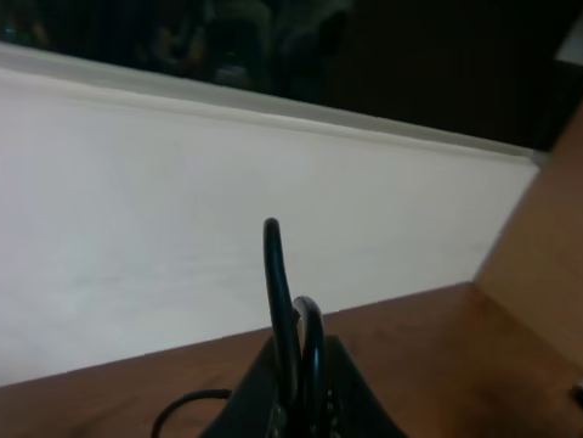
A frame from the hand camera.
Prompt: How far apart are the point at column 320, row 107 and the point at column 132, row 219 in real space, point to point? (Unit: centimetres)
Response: 28.5 cm

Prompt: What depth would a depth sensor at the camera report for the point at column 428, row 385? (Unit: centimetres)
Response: 68.1 cm

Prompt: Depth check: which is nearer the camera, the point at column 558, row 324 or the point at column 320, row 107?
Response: the point at column 320, row 107

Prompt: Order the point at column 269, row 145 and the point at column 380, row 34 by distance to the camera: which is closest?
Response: the point at column 269, row 145

